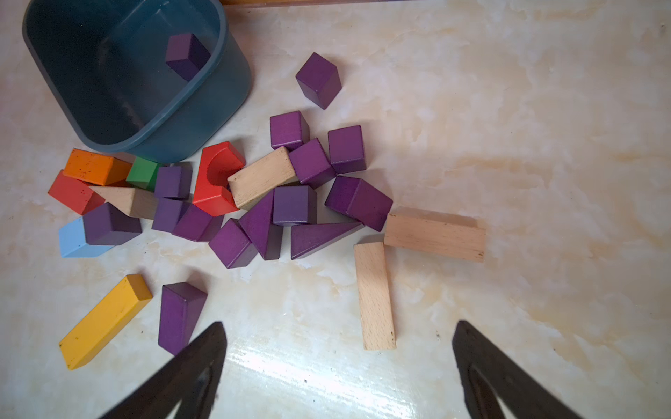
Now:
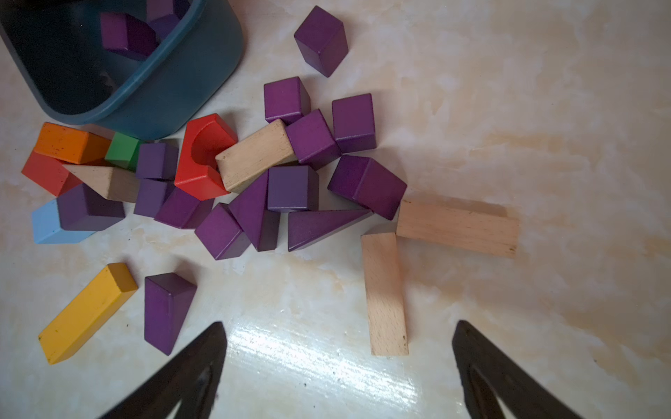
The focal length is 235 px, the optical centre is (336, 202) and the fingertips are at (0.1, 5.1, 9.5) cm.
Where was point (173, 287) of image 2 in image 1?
[187, 294]
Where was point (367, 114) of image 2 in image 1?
[357, 142]
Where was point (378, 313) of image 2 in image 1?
[369, 312]
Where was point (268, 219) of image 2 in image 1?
[273, 232]
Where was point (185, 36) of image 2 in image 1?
[205, 80]
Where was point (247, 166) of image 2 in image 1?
[255, 186]
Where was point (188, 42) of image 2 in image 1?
[207, 84]
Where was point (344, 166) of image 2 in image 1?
[339, 185]
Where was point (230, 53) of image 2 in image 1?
[240, 89]
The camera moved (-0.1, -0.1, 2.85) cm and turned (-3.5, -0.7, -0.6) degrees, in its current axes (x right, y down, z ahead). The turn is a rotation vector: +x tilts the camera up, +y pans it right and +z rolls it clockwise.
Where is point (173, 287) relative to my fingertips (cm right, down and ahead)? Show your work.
Match in image 1: (187, 294)
Lens distortion: small
With the camera's turn undone = (187, 294) rotated by (3.5, 0.7, 0.6) degrees = (193, 276)
Parallax in x = 193 - 173 = 20 px
Pixels from centre = 193 - 336 = -143 px
Depth = (focal length * move right - pixels from centre * move ahead) / parallax = (235 * (-0.1) - (-143) * 2.85) / 20 = (-23.5 - (-407.55)) / 20 = 384.05 / 20 = 19.2 cm
Right of the camera: about -13.4 cm
Down from the camera: about 6.5 cm
From the fingertips = (right, down, depth) - fingertips = (-13.4, 6.5, 19.2) - (0.1, 5.1, 9.5) = (-13.5, 1.4, 9.7) cm
Is that point where the fingertips would close? no
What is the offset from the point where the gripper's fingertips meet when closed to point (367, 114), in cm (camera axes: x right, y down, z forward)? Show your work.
Match in image 1: (357, 142)
Lens distortion: small, but non-square pixels can throw off triangulation
Depth by eye: about 16.5 cm
Right of the camera: about 2.1 cm
Down from the camera: about -5.8 cm
From the fingertips = (right, down, depth) - fingertips = (2.1, -5.8, 16.5) - (0.1, 5.1, 9.5) = (2.0, -10.9, 7.0) cm
Is that point where the fingertips would close? no
